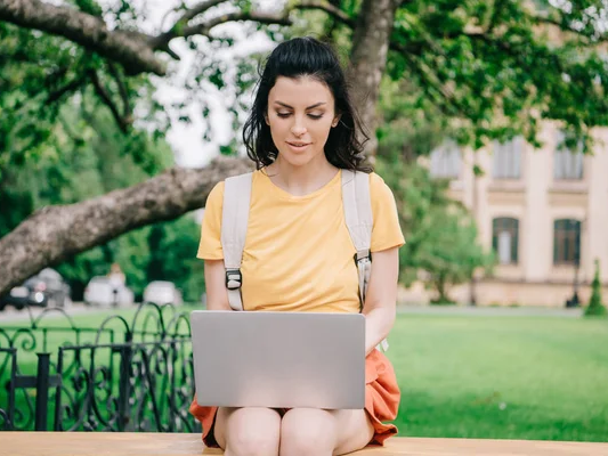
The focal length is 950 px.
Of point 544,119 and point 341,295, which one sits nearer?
point 341,295

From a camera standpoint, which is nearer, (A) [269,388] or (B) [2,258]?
(A) [269,388]

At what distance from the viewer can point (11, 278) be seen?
6.62 metres

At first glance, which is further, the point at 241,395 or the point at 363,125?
the point at 363,125

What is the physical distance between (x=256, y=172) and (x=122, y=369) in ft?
9.78

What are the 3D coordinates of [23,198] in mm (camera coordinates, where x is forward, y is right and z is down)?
(37084, -10993, -1140)

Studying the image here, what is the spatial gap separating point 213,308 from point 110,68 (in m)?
7.63

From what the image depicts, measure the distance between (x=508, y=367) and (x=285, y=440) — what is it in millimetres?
12550

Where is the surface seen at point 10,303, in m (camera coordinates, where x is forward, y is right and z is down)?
(31.53, -9.76, 2.53)

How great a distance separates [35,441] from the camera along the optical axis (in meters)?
3.54

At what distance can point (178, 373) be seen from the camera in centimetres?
1313

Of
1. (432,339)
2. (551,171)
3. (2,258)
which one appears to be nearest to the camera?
(2,258)

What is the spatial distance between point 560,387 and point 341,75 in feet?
32.8

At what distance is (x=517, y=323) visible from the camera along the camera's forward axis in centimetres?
2934

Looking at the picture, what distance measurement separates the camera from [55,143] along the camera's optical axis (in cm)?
1288

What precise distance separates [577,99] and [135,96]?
562 centimetres

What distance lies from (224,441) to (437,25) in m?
8.24

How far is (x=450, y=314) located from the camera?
37007mm

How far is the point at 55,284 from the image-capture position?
39.0 metres

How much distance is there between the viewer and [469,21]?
11560 millimetres

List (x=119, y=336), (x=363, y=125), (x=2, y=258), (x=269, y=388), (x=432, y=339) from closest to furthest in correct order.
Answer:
(x=269, y=388) < (x=363, y=125) < (x=2, y=258) < (x=119, y=336) < (x=432, y=339)

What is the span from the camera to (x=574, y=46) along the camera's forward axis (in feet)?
36.3

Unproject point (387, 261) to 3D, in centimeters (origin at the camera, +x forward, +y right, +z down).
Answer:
(344, 30, 12)
